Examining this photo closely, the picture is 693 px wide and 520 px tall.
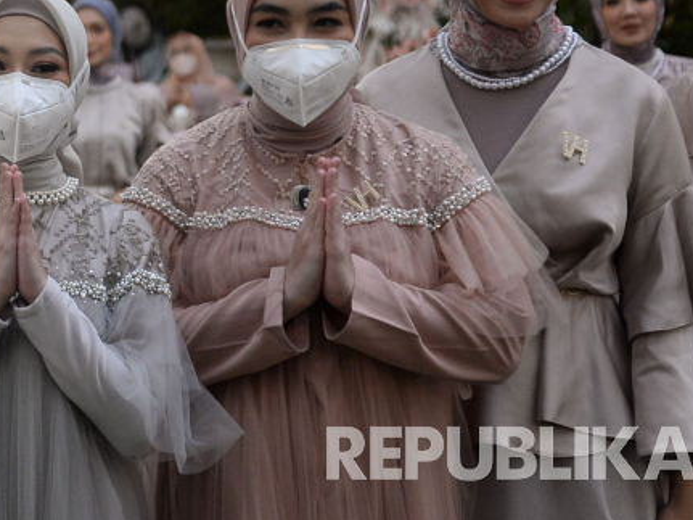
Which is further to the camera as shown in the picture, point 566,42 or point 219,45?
point 219,45

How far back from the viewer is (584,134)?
3491 mm

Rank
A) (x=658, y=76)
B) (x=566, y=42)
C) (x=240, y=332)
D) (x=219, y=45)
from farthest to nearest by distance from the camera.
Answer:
(x=219, y=45) → (x=658, y=76) → (x=566, y=42) → (x=240, y=332)

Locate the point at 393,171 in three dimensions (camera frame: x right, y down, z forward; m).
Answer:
(0.10, -0.18, 3.23)

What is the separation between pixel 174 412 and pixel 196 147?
24.7 inches

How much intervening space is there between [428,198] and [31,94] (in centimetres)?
85

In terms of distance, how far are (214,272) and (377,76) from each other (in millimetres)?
850

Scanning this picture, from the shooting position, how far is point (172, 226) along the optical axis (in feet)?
10.6

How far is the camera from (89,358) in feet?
9.39

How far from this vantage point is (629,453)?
11.5ft

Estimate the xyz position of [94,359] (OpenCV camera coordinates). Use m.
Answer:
(-0.47, 0.19, 2.87)

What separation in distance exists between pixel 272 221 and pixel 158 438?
19.9 inches

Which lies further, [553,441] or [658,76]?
[658,76]

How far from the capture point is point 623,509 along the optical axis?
11.3 ft

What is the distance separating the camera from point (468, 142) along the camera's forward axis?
11.6 ft

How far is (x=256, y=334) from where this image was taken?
118 inches

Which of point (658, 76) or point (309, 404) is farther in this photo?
point (658, 76)

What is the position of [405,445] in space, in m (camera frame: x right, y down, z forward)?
(0.12, 0.38, 3.15)

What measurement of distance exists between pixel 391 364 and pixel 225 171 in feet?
1.76

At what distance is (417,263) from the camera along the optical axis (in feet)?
10.4

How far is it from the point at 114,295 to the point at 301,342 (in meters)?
0.38

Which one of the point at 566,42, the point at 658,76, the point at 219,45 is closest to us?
the point at 566,42

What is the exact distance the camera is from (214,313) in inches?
121
